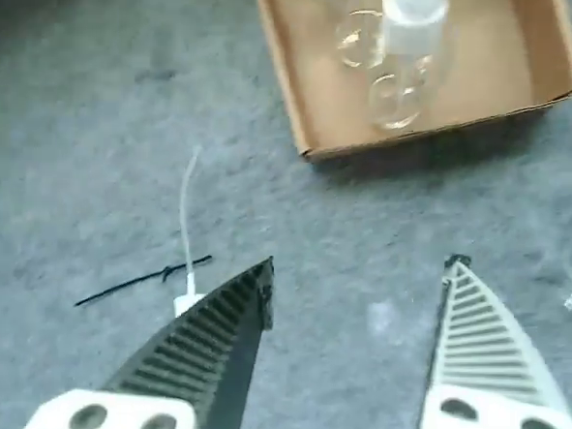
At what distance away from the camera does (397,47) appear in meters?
0.164

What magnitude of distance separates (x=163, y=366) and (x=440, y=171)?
0.226 meters

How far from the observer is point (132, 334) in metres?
0.316

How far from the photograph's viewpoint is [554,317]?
263 millimetres

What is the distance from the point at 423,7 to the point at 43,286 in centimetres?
31.5

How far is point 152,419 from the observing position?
74mm

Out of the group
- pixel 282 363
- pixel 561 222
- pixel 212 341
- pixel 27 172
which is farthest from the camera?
pixel 27 172

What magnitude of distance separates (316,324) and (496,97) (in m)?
0.181

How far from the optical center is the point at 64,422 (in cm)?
7.3

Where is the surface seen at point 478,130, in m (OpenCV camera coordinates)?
(0.118, -0.052, 0.267)

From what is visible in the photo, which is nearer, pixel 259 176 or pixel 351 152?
pixel 351 152

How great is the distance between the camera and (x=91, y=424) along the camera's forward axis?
2.98 inches

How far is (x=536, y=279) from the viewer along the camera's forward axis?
0.866 feet

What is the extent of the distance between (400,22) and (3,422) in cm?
39.3

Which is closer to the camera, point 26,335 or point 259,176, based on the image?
point 259,176

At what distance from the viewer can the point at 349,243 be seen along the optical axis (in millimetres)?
284

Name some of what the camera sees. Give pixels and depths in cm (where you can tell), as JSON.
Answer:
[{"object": "black zip tie", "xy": [136, 280]}, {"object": "box", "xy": [299, 112], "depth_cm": 25.8}]

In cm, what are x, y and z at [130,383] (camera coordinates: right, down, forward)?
(-3.0, 3.2, 8.5)
